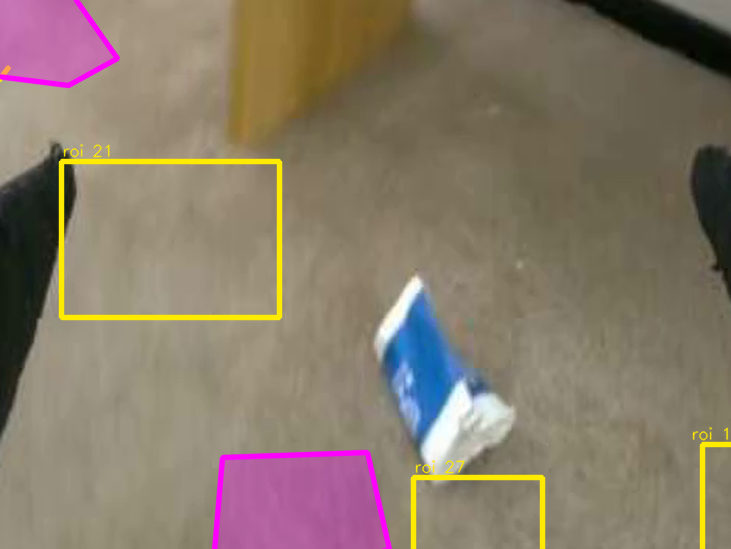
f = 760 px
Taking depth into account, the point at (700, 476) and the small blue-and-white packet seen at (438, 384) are 22.1 cm apart.
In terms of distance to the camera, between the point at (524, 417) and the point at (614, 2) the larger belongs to the point at (614, 2).
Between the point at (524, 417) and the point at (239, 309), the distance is 24.5 cm.
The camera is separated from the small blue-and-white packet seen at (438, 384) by 58.5 cm.
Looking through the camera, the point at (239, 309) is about 64.8 cm away.
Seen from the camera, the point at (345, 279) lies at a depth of 69.4 cm.
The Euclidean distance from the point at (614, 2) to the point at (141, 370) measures 87.3 cm.
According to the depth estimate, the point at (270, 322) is 64.4 cm from the camera.
